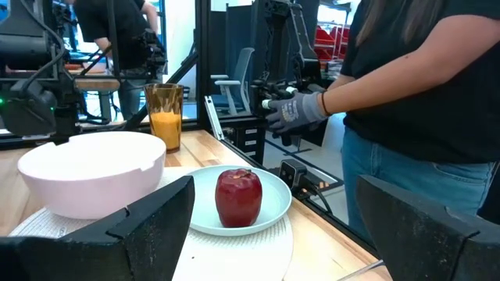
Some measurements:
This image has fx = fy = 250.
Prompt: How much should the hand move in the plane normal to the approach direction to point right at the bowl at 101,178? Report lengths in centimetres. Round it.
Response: Left by 19 centimetres, down by 9 centimetres.

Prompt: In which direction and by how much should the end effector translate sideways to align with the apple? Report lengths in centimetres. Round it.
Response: Left by 3 centimetres.

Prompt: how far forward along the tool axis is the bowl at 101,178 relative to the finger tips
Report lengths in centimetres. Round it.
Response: 17 centimetres.

